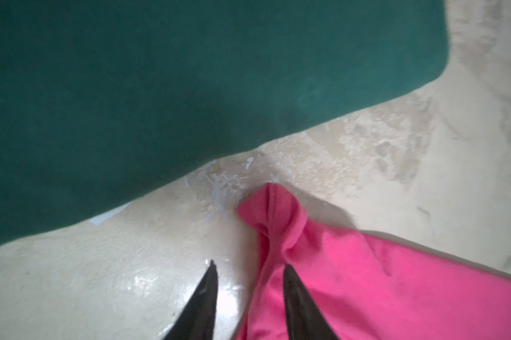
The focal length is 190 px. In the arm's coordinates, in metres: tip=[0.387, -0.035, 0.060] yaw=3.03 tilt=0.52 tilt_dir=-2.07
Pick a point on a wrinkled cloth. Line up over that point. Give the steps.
Wrinkled cloth: pixel (386, 291)
Spot straight below the gripper: (235, 240)
Gap right in the image ≈ 0.125 m
Gap up in the image ≈ -0.045 m
Image right, in the arm's axes = (cos(yaw), sin(yaw)) = (cos(3.03), sin(3.03)) = (-0.994, 0.111)
Image up, in the arm's axes = (-sin(yaw), cos(yaw)) = (-0.111, -0.994)
Move = gap right × image right + gap up × image up = 0.125 × (-0.994, 0.111) + (-0.045) × (-0.111, -0.994) = (-0.119, 0.059) m
Target = tip + move = (0.387, -0.035) + (-0.119, 0.059) = (0.268, 0.024) m
Length of the move = √((-0.119)² + 0.059²) = 0.133 m
Lined up to begin with (within 0.02 m)? 0.133 ≥ 0.02, so no
